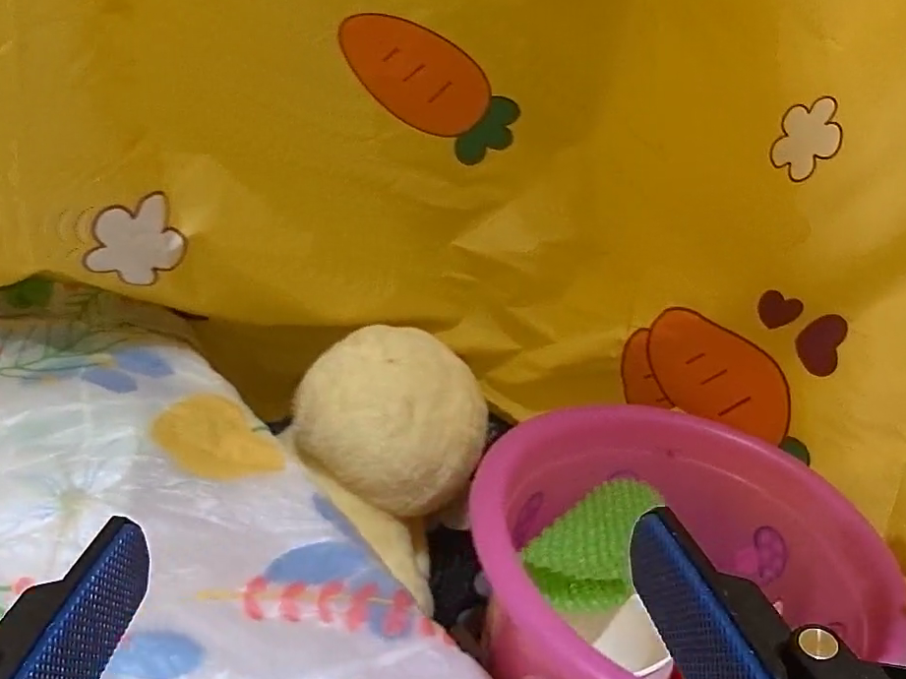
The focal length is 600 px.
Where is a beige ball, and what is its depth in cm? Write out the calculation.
Position in the image: (389, 409)
Endpoints: (343, 486), (447, 347)
Span in pixels = √((447 - 343)² + (486 - 347)²) = 174 px
True span ≈ 12.4 cm
Depth = focal length × true span / span in pixels = 600 × 12.4 / 174 = 42.8 cm
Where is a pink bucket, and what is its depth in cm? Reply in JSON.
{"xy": [755, 508], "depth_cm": 32.2}
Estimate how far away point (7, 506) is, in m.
0.257
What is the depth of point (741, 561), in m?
0.328
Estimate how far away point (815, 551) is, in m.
0.280
